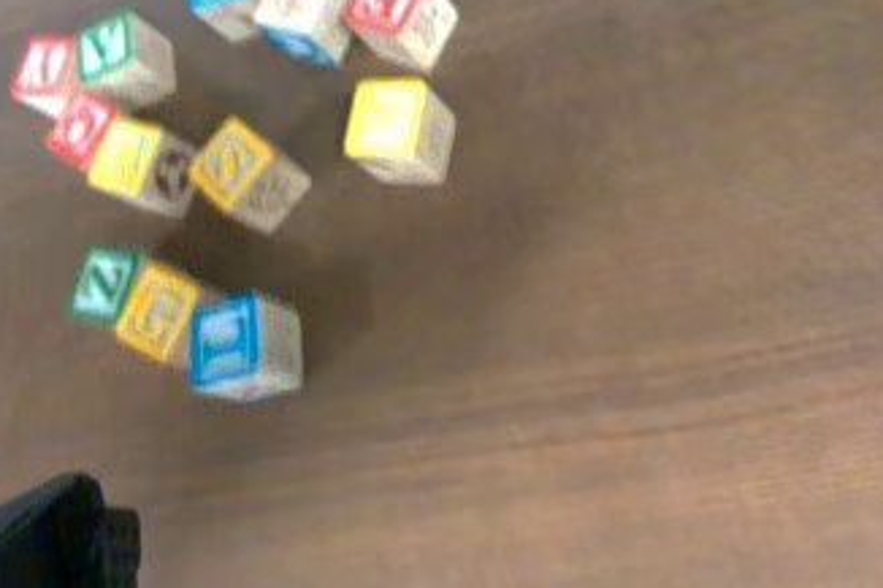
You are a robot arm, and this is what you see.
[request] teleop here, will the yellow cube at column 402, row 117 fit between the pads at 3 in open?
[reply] yes
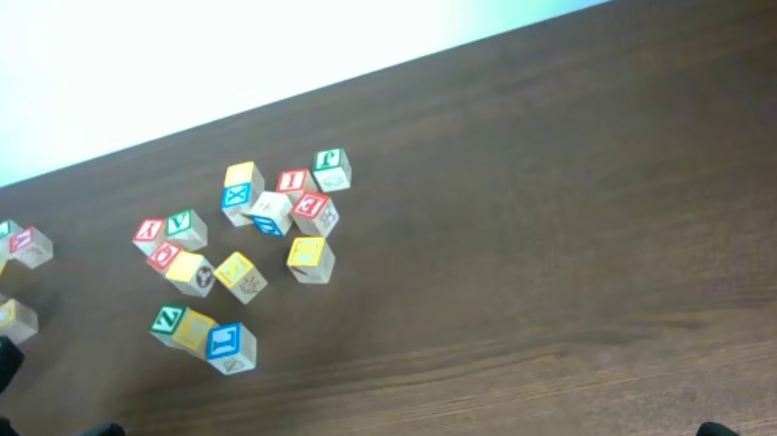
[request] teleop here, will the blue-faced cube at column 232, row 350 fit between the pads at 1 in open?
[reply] no
